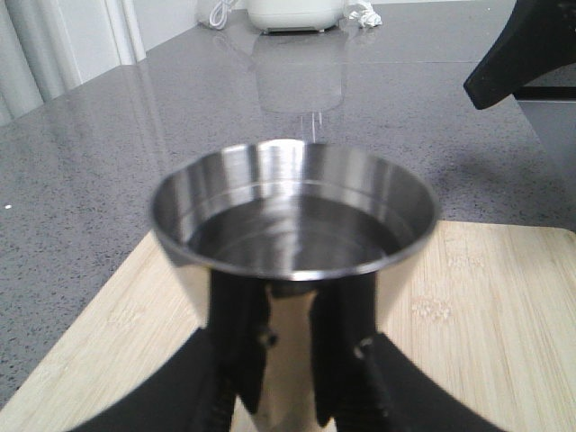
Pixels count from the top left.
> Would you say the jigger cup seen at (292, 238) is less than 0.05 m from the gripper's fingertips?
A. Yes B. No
A. Yes
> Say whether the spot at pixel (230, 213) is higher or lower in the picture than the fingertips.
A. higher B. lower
A. higher
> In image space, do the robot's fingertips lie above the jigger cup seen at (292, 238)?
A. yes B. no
B. no
